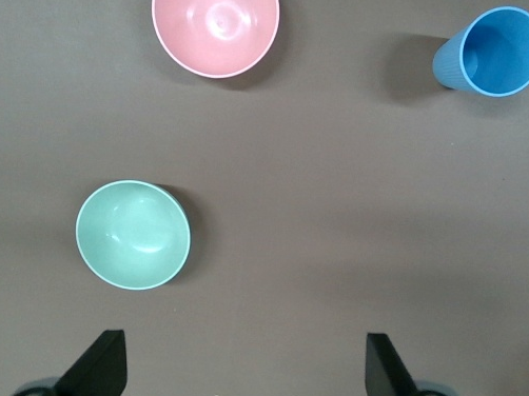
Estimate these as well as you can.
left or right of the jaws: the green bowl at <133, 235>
left
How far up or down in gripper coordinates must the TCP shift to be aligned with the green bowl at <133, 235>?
down by 37 millimeters
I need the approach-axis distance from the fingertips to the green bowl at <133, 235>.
364 millimeters
